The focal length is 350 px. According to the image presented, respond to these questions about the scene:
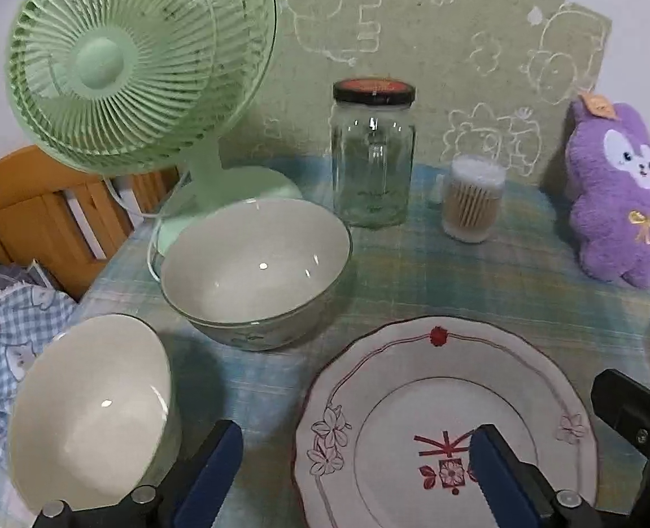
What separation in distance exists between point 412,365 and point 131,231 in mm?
573

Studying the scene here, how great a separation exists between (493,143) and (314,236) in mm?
283

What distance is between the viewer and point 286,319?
178 millimetres

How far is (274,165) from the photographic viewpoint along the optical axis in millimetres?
444

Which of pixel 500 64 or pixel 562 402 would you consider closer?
pixel 562 402

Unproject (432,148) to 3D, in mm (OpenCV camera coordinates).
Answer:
(129, -149, 405)

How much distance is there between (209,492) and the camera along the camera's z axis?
0.075 meters

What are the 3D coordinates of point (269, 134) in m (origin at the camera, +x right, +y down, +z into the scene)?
(-0.074, -0.174, 0.436)

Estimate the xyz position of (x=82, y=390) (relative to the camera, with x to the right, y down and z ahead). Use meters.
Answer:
(-0.158, 0.071, 0.172)

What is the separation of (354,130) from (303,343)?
177 mm

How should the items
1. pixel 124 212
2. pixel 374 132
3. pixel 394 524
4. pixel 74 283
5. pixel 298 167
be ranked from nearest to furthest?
pixel 394 524, pixel 374 132, pixel 298 167, pixel 124 212, pixel 74 283

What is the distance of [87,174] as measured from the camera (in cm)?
47.6

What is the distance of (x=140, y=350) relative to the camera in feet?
0.560

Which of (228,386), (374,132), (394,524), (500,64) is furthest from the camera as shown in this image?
(500,64)

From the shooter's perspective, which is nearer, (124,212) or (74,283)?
(124,212)

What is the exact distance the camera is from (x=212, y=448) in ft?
0.281

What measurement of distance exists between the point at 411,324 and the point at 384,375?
36mm

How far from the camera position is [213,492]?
77 mm

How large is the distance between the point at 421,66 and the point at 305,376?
0.346 meters

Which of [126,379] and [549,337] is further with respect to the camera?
[549,337]

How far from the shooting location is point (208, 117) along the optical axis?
22.0 centimetres

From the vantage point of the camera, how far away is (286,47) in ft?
1.162

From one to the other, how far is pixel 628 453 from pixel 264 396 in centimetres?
26.9
